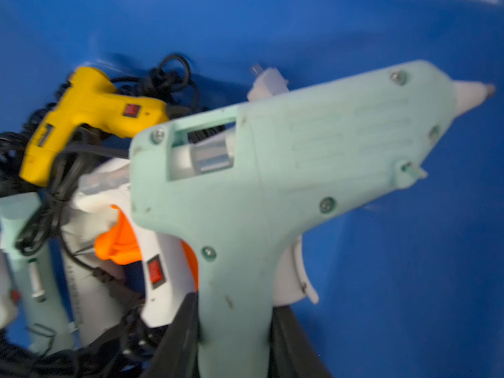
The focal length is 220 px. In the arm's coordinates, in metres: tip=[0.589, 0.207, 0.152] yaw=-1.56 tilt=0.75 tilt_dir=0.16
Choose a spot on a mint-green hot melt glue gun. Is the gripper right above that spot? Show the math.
Mint-green hot melt glue gun: at (292, 172)
Spot straight below the gripper: (236, 308)
Gap right in the image ≈ 0.021 m
Gap up in the image ≈ 0.045 m
Image right, in the arm's axes = (cos(yaw), sin(yaw)) = (cos(-1.56), sin(-1.56)) = (0.011, -1.000)
Image up, in the arm's axes = (-sin(yaw), cos(yaw)) = (1.000, 0.011)
Move = gap right × image right + gap up × image up = 0.021 × (0.011, -1.000) + 0.045 × (1.000, 0.011) = (0.045, -0.021) m
New position = tip + move = (0.589, 0.207) + (0.045, -0.021) = (0.634, 0.186) m
Length of the move = √(0.045² + (-0.021)²) = 0.050 m
Lined up (within 0.02 m)? 0.050 ≥ 0.02, so no
